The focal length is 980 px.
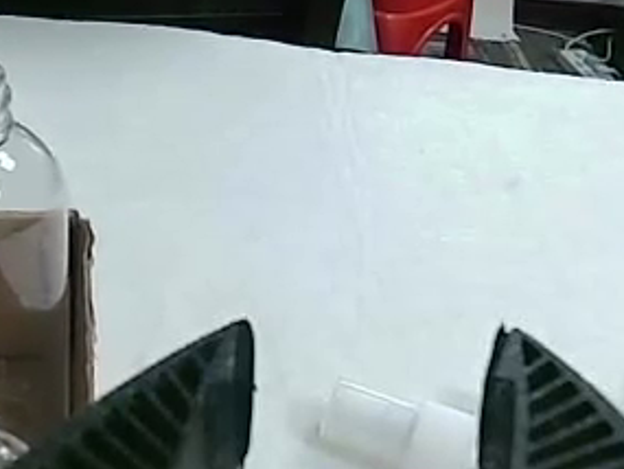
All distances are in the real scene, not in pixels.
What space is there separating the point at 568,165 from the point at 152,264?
0.219 m

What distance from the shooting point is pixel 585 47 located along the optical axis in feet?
7.137

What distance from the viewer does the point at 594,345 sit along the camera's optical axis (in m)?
0.376

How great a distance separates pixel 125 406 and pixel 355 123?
367 millimetres

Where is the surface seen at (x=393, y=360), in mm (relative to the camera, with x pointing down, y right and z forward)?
(44, 29, 348)

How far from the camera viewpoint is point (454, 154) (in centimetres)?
46.8

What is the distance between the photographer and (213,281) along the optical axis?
1.193 feet

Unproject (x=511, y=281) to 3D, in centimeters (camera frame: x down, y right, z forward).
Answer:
(1.9, 8.0, 39.7)

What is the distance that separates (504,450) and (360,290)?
0.251 meters

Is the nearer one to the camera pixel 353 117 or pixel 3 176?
pixel 3 176

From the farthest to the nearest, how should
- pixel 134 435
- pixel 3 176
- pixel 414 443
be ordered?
pixel 414 443
pixel 3 176
pixel 134 435

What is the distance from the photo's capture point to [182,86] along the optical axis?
1.555ft

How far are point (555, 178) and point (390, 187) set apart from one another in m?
0.086

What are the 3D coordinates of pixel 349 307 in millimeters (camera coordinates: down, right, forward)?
(27, 14, 366)

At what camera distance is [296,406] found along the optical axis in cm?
32.2

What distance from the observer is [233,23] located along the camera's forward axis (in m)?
0.717

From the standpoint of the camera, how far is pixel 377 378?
33.9 cm

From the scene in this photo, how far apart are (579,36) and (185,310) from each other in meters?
2.031

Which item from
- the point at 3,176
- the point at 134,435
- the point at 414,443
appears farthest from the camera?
the point at 414,443

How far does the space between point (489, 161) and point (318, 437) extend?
201mm

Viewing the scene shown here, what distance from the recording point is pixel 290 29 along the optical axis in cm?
72.5

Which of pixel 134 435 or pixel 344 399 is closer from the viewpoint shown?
pixel 134 435
